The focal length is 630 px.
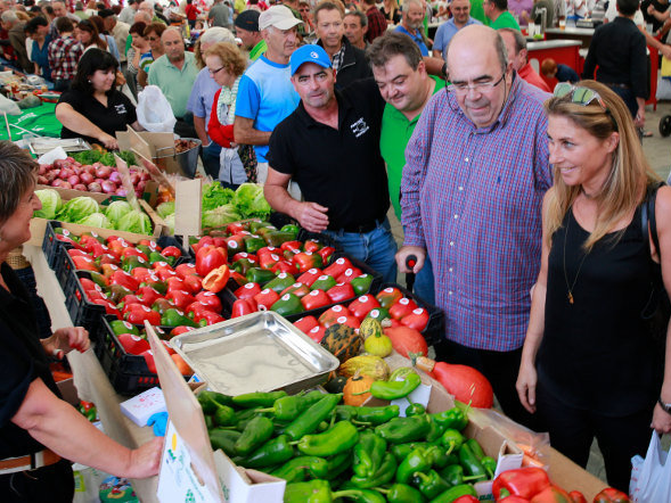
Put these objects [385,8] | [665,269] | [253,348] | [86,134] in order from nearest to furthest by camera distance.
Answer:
[665,269]
[253,348]
[86,134]
[385,8]

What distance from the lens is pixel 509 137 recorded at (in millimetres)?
2477

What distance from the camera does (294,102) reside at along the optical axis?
4.70m

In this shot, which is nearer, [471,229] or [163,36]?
[471,229]

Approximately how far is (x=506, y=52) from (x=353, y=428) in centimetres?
161

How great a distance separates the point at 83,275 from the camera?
312 centimetres

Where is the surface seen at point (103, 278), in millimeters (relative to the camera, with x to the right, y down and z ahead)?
(-1162, 134, 3140)

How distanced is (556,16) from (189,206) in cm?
1202

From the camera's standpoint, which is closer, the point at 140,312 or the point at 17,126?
the point at 140,312

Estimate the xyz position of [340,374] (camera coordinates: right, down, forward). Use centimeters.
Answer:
(2, 46, 231)

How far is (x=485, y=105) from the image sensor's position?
244 cm

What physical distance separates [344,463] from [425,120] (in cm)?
169

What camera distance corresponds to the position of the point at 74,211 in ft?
14.2

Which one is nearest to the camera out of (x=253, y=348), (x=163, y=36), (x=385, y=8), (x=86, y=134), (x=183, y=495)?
(x=183, y=495)

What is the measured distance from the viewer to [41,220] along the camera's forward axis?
400 cm

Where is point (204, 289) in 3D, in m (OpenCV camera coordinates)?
(-0.66, 0.19, 3.14)

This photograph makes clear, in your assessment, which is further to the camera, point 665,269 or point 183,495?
point 665,269

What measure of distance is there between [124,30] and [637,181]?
11.4m

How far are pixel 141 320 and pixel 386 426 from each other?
4.75 ft

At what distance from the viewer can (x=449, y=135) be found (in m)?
2.69

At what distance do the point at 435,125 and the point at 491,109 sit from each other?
1.22 ft

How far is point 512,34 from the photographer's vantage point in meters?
4.64

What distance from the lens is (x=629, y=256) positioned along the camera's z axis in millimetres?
1948
